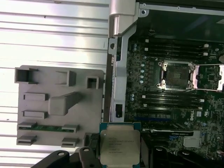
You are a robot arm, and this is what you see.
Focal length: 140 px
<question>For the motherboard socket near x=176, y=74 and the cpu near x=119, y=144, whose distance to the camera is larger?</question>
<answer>the motherboard socket</answer>
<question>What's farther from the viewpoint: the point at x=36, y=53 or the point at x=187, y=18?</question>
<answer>the point at x=36, y=53</answer>
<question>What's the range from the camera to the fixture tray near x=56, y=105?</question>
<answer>about 22.2 cm</answer>
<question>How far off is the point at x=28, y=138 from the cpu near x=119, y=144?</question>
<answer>about 30.5 cm</answer>
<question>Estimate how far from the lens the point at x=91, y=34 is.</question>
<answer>about 36.2 cm</answer>
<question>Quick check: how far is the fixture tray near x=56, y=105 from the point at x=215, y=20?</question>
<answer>about 29.5 cm</answer>
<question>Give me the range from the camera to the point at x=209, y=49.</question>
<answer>about 35.4 cm</answer>
